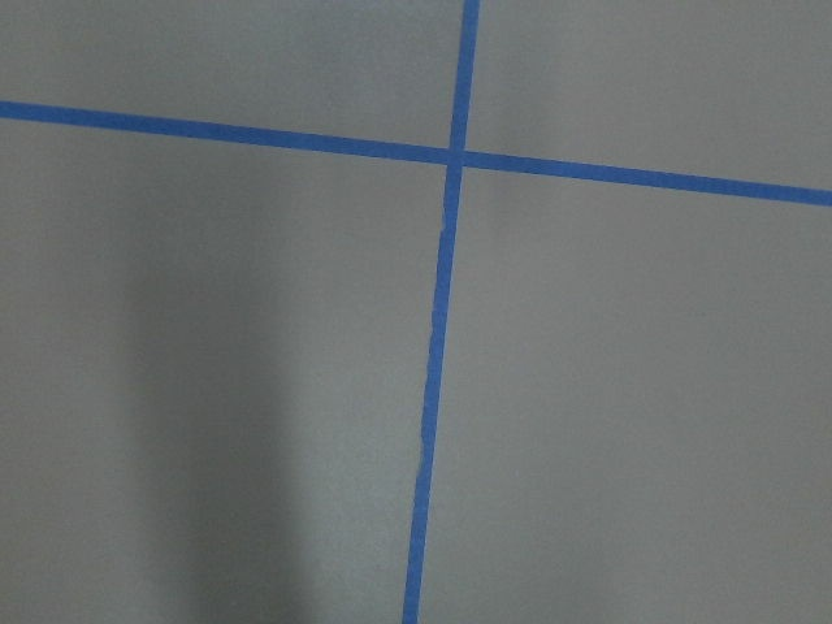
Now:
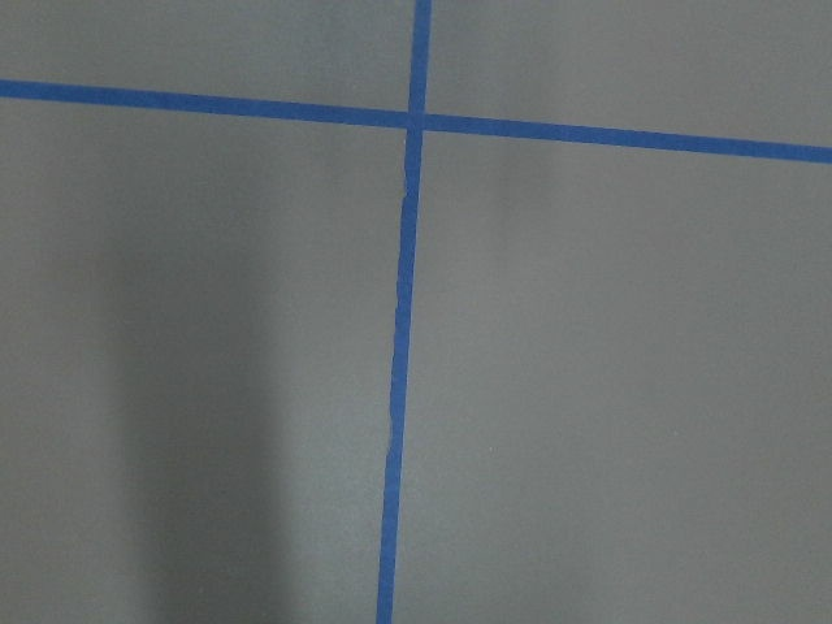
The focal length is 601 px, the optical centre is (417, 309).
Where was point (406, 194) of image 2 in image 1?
[444, 227]
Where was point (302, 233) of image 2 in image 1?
[343, 262]
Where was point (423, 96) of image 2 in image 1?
[463, 135]
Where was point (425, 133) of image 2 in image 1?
[465, 169]
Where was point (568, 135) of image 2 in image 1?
[601, 175]
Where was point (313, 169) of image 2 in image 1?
[356, 201]
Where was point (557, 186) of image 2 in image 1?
[588, 223]
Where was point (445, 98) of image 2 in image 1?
[483, 136]
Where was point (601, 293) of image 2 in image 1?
[627, 326]
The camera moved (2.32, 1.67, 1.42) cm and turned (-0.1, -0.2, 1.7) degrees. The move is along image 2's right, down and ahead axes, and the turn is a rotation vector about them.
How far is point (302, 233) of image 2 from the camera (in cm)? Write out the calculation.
Same point in image 1: (343, 262)
Lens distortion: small
With the camera's turn undone = (343, 262) rotated by (0.1, 0.2, -1.7) degrees = (344, 263)
Disparity in x = 344 - 302 = 42 px
Pixels from centre = 344 - 417 = -73 px
Depth = (focal length * move right - pixels from centre * move ahead) / disparity = (601 * 2.32 - (-73) * 1.42) / 42 = (1394.32 - (-103.66)) / 42 = 1497.98 / 42 = 35.7 cm
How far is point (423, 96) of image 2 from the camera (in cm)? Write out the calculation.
Same point in image 1: (463, 135)
Lens distortion: small
With the camera's turn undone = (463, 135) rotated by (0.1, 0.2, -1.7) degrees = (460, 132)
Disparity in x = 460 - 423 = 37 px
Pixels from centre = 460 - 417 = 43 px
Depth = (focal length * move right - pixels from centre * move ahead) / disparity = (601 * 2.32 - 43 * 1.42) / 37 = (1394.32 - 61.06) / 37 = 1333.26 / 37 = 36.0 cm
